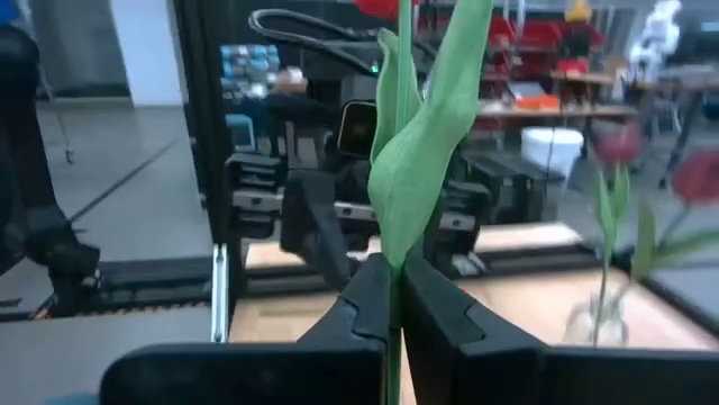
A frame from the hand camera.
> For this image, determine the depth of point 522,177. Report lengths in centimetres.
219.5 cm.
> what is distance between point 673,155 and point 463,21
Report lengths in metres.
About 4.473 m, straight-line.
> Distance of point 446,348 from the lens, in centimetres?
Looks like 6.2 cm.
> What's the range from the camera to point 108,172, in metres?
I'd say 3.403 m.
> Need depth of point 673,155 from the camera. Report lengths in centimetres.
About 342.7 cm.
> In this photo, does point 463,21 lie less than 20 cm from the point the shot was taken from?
yes
